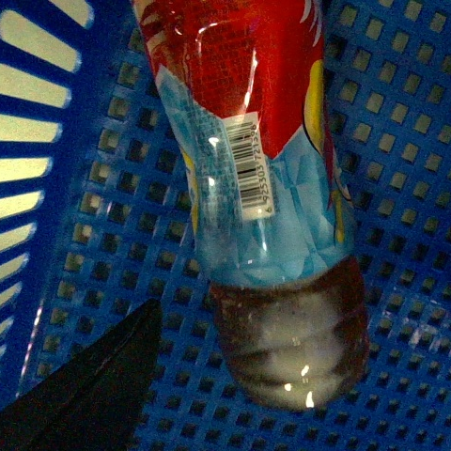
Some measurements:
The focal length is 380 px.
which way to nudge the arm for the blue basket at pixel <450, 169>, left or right Right.
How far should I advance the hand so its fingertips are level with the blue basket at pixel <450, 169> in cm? About 10.2 centimeters.
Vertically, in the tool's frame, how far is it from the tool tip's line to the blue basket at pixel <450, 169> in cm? 0.2 centimeters up.
